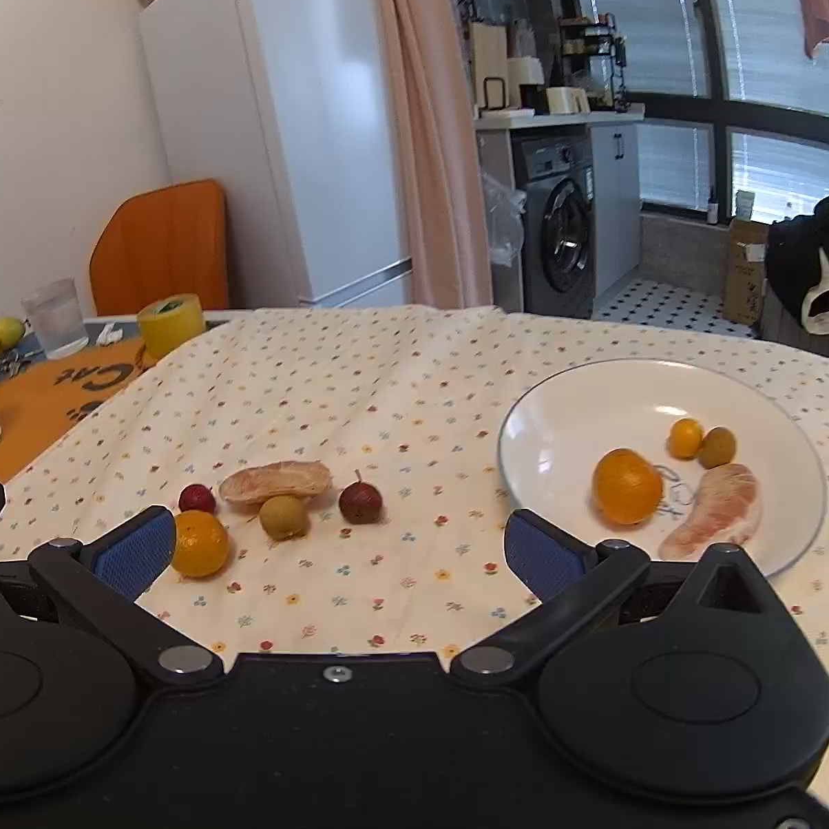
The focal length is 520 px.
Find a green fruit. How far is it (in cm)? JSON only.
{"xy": [282, 516], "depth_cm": 29.0}
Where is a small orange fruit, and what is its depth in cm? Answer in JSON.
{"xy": [626, 485], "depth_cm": 23.2}
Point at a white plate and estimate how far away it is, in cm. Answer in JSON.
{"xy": [589, 410], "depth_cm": 31.8}
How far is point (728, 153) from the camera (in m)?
1.776
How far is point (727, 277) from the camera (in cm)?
178.9
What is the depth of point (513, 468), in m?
0.269
